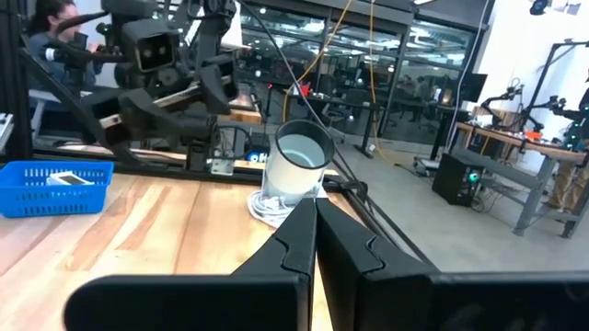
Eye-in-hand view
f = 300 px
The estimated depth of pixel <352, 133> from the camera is 5.15 meters.
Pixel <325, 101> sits 4.85 meters from the camera.
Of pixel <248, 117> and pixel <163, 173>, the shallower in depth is pixel <163, 173>.
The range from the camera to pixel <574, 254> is 2.68 meters.
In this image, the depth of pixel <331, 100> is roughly 4.81 meters.
